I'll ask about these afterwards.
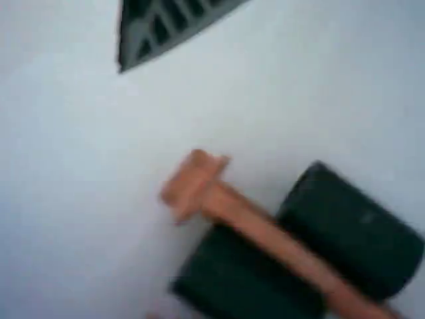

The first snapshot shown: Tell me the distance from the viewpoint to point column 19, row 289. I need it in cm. Maybe 19.1 centimetres.
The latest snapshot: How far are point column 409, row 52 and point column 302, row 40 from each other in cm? That's roughly 7.1 centimetres.
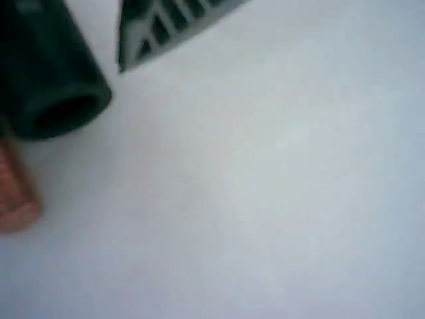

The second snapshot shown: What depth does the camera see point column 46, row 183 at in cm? I'd estimate 14.0 centimetres.
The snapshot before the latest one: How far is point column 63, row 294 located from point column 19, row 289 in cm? Just about 2.8 centimetres.
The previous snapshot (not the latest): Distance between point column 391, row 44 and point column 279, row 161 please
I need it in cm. I'd say 10.2 centimetres.
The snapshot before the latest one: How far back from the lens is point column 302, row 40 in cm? 18.6 centimetres from the camera.
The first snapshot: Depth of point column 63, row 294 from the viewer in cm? About 19.3 centimetres.
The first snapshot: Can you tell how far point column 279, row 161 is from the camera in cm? It's roughly 19.4 centimetres from the lens.
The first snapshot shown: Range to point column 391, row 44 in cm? That's 19.0 centimetres.
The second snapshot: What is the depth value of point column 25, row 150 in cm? It's 13.5 centimetres away.
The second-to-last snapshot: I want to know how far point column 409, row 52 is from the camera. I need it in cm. Somewhere near 19.2 centimetres.
